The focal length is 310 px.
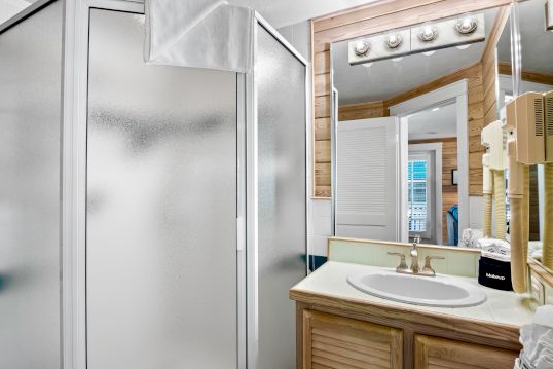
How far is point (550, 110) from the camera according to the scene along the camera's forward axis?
3.58ft

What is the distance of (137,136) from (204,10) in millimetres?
591

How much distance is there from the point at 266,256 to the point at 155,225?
0.57 metres

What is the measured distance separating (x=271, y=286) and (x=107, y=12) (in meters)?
1.39

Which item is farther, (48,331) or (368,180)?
(368,180)

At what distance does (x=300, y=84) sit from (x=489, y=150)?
1.08m

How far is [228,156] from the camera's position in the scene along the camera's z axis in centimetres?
136

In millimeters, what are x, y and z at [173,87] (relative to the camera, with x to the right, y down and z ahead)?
(-417, -389, 1246)

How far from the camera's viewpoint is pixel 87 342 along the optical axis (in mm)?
1091

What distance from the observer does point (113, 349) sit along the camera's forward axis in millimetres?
1133

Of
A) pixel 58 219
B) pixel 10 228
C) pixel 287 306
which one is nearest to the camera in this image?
pixel 58 219

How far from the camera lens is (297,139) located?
1918 mm

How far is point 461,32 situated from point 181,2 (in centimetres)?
141

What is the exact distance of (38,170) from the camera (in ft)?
4.03

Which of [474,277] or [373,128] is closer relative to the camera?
[474,277]

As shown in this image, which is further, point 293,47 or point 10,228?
point 293,47

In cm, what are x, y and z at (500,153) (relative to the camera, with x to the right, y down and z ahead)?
(103, -14, 146)

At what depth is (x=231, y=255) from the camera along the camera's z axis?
136 centimetres

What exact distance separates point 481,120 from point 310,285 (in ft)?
3.84

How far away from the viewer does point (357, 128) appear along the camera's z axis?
74.7 inches

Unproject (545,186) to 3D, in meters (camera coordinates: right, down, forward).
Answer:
(0.94, 0.01, 1.11)

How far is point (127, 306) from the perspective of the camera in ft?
3.79

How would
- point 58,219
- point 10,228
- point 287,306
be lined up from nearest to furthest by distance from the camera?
1. point 58,219
2. point 10,228
3. point 287,306
